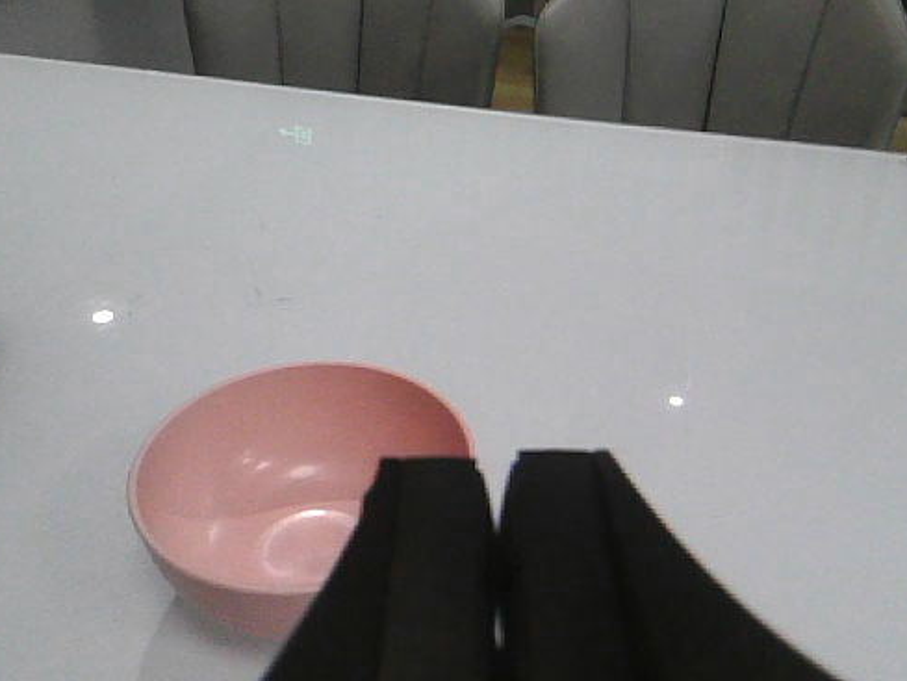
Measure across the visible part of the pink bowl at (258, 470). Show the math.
True size ≈ 13.0 cm
Edges: (171, 582), (386, 371)
Size in pixels = √((386 − 171)² + (582 − 371)²) = 301 px
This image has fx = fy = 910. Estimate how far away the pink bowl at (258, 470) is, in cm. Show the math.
Depth = focal length × true size ÷ size in pixels = 910 × 13.0 ÷ 301 = 39.3 cm
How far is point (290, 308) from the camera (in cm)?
57.0
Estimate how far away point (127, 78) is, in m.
0.943
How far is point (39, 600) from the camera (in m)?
0.371
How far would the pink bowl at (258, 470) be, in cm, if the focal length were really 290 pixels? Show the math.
Depth = focal length × true size ÷ size in pixels = 290 × 13.0 ÷ 301 = 12.5 cm
